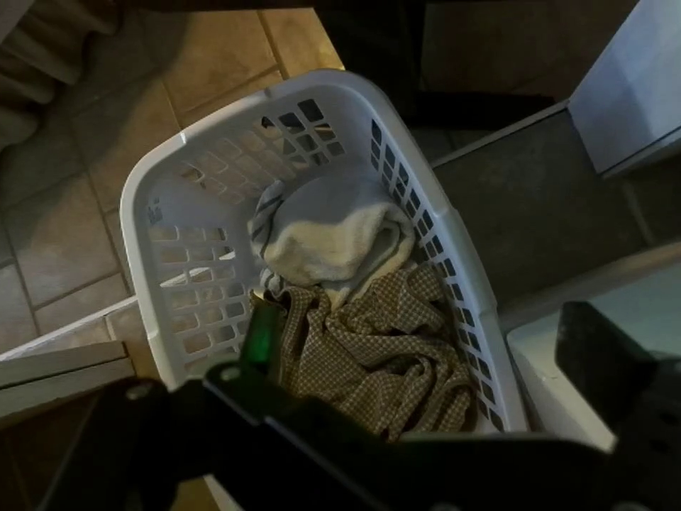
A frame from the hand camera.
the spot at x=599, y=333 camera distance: 5.5 in
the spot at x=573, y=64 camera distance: 46.0 in
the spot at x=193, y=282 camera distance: 29.7 in
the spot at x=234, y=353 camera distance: 32.0 in
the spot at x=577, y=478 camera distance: 3.5 in
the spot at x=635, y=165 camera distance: 27.4 in
